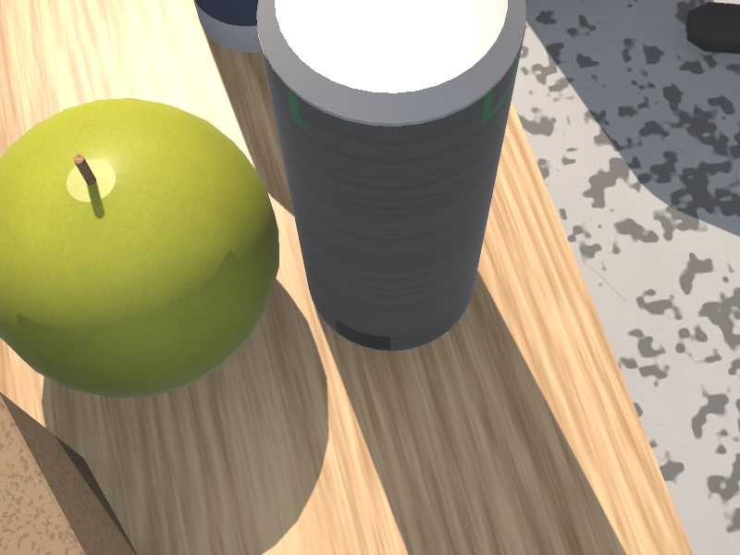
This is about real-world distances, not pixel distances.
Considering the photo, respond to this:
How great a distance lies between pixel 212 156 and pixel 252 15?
0.096m

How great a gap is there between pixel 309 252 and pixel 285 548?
0.086 m

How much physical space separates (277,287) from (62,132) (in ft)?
0.291

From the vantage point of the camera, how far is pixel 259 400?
0.291 metres

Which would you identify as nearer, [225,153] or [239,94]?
[225,153]

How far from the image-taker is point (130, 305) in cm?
23.3

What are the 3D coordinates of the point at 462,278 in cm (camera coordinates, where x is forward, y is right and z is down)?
(26.4, 2.6, 0.0)

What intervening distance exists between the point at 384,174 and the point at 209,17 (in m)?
0.166

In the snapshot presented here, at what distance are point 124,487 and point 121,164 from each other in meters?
0.101

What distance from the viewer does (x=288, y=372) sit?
294 millimetres

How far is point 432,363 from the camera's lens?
29.5 centimetres

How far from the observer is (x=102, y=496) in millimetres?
274

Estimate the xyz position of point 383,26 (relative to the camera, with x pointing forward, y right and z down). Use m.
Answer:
(0.181, 0.003, -0.048)

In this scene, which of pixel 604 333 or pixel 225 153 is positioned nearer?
pixel 225 153

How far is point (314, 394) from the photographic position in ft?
0.956

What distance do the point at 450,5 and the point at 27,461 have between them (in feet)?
0.442

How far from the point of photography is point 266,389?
0.292 metres

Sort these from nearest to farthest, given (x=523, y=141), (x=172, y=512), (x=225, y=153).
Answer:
(x=225, y=153) → (x=172, y=512) → (x=523, y=141)

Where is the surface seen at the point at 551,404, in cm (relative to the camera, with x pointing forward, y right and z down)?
(28.9, 5.5, 3.8)

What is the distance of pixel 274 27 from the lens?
183 millimetres

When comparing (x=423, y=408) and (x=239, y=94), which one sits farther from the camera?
(x=239, y=94)

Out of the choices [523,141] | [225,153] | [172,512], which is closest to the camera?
[225,153]

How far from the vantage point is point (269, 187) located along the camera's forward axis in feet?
1.054
